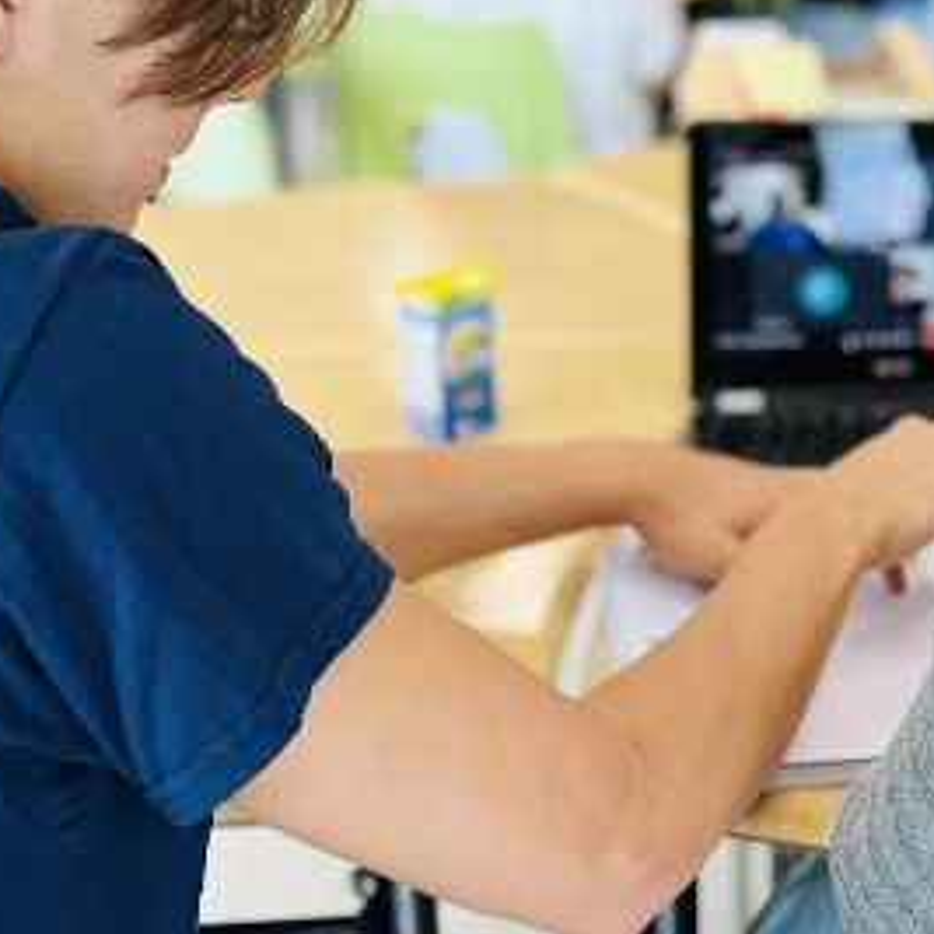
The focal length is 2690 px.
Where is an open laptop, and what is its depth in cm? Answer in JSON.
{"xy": [886, 278], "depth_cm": 191.7}
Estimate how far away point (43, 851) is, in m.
1.158
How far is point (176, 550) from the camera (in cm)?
112.1
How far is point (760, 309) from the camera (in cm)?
192.6
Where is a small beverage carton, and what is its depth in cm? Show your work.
Pixel: (449, 351)
Opposite edges: (446, 442), (460, 260)
Span in pixels = √((460 − 446)² + (442 − 260)²) = 183 px
Real span ≈ 12.9 cm
Depth = focal length × real span ÷ span in pixels = 2690 × 12.9 ÷ 183 = 189.6 cm
